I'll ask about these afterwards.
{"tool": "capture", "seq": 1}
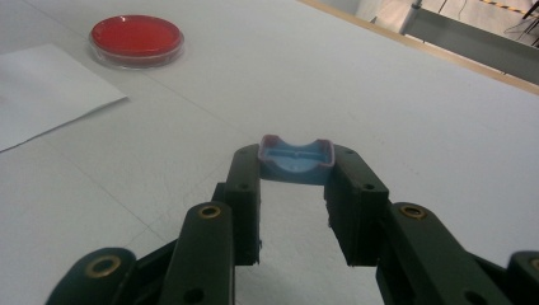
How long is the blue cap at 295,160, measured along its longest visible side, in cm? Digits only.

2.3

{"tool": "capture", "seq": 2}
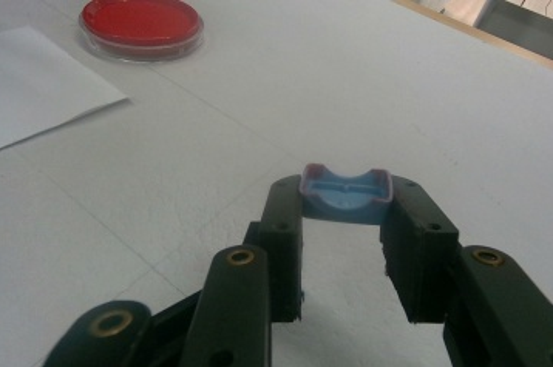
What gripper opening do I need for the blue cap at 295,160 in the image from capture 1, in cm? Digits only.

1.2

